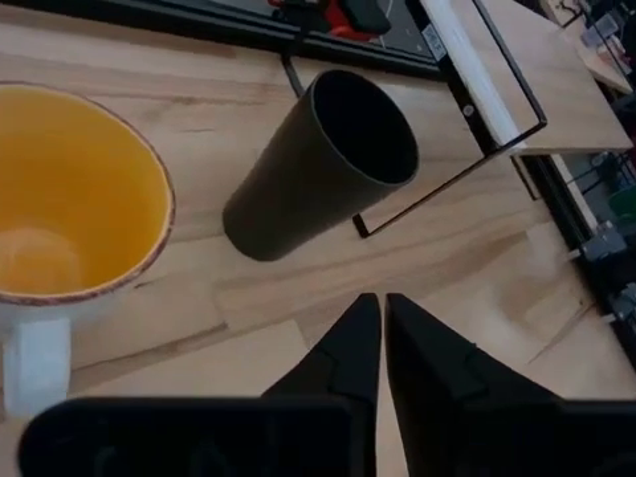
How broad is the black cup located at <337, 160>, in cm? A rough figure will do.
7
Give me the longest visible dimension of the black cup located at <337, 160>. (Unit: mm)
138
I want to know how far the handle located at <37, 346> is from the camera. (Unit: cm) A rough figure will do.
14
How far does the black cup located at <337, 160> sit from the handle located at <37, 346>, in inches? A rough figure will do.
6
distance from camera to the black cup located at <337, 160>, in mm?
214
